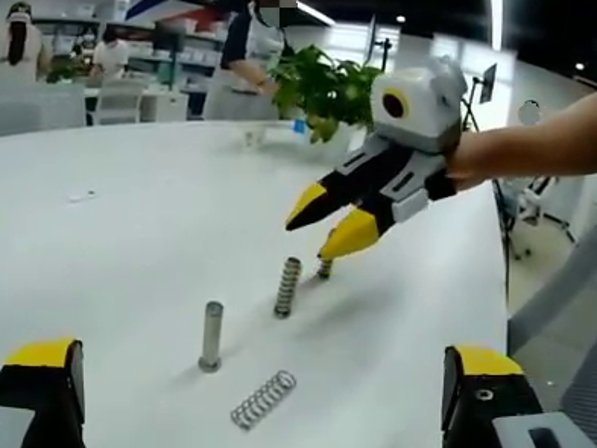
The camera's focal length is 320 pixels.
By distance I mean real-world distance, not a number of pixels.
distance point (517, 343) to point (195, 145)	88 cm
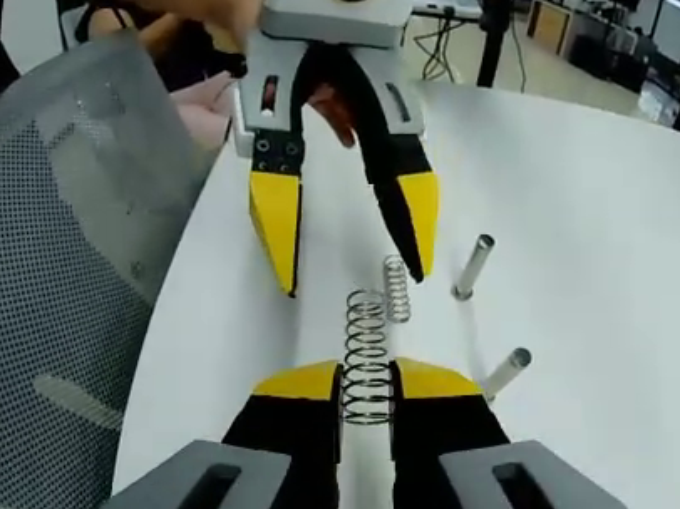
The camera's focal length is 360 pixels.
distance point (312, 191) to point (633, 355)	33 cm
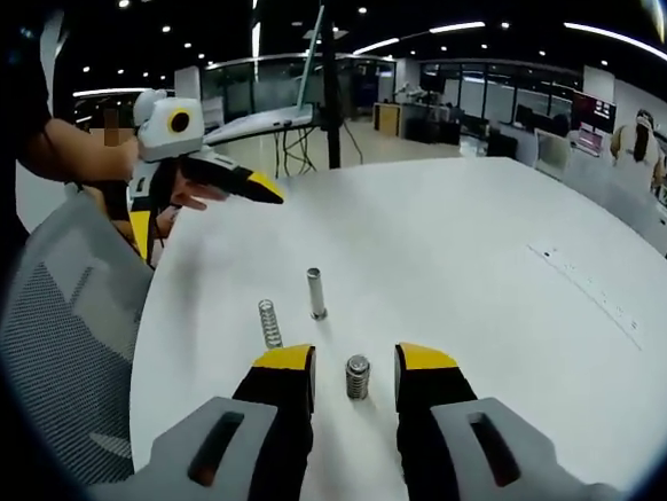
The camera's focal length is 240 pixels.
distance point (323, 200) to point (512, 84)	591 cm
